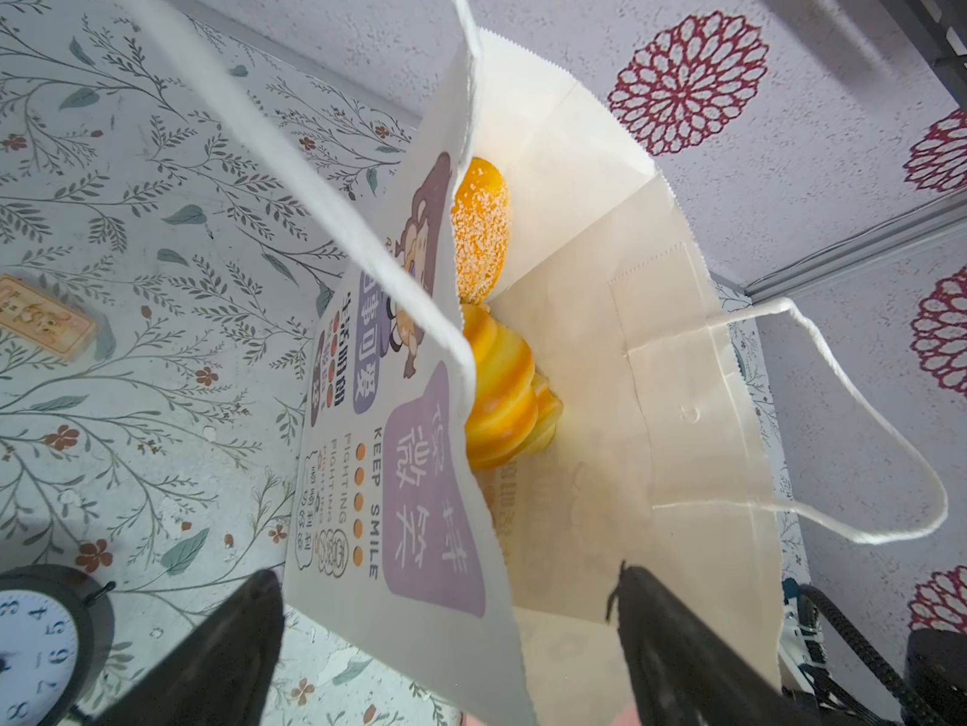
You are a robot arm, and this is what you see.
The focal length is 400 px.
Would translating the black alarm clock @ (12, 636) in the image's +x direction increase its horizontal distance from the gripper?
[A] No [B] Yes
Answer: A
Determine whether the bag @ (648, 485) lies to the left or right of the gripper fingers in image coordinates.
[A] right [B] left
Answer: A
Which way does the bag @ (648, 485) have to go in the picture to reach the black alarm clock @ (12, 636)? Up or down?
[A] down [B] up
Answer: A
